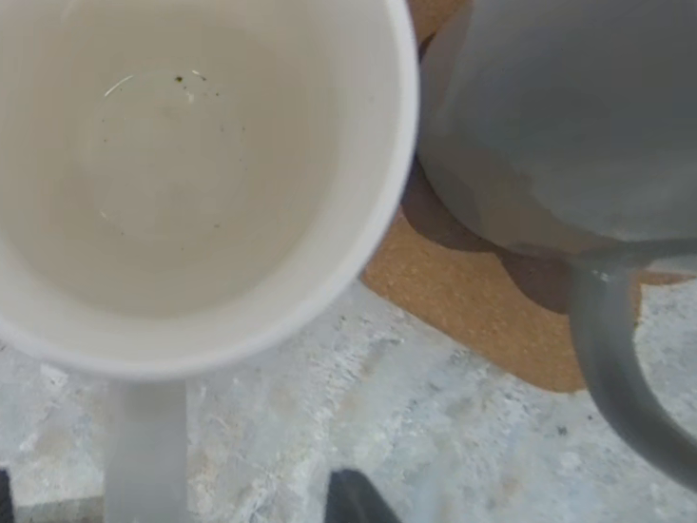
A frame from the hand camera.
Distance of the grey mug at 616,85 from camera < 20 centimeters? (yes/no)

Yes.

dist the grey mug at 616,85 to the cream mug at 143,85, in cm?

12.5 centimeters.

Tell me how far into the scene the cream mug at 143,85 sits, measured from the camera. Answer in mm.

182 millimeters.

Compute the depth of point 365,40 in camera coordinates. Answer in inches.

4.1 inches.

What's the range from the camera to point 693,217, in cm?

12.0 centimeters.

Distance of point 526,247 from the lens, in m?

0.192 meters.

